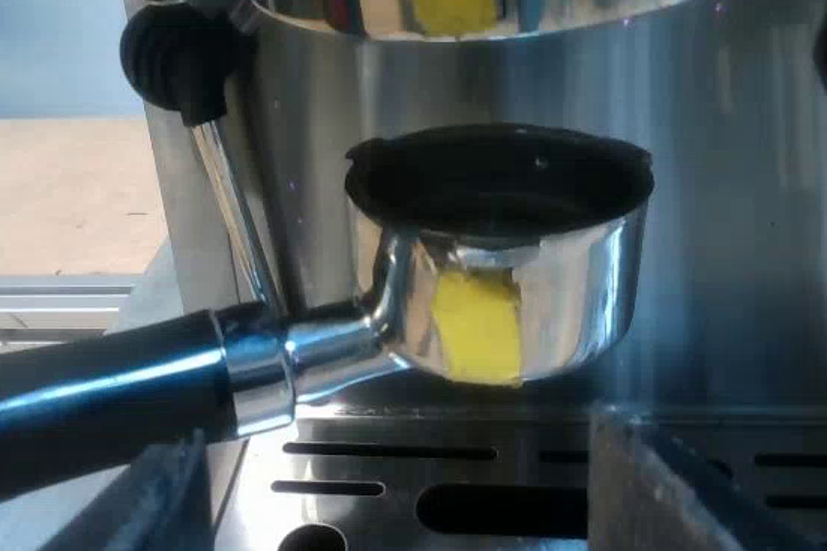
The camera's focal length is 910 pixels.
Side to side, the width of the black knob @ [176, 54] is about 0.027 meters.
